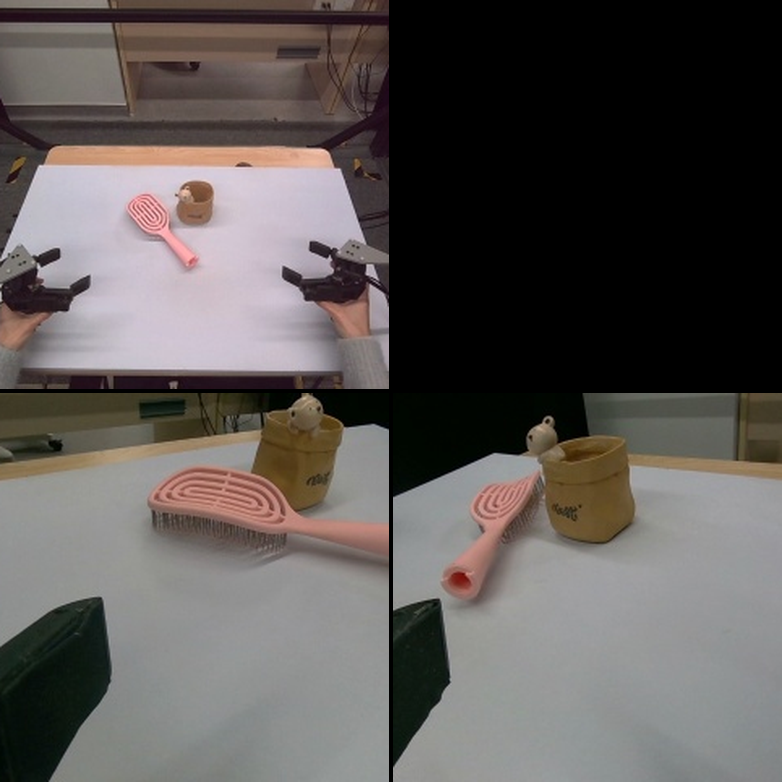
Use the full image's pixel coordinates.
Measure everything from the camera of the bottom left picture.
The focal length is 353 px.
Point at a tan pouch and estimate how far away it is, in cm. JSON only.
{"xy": [307, 458], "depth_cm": 31.5}
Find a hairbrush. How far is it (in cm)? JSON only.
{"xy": [239, 503], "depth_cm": 27.9}
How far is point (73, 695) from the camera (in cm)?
6.9
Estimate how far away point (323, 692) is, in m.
0.19
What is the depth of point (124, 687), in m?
0.18
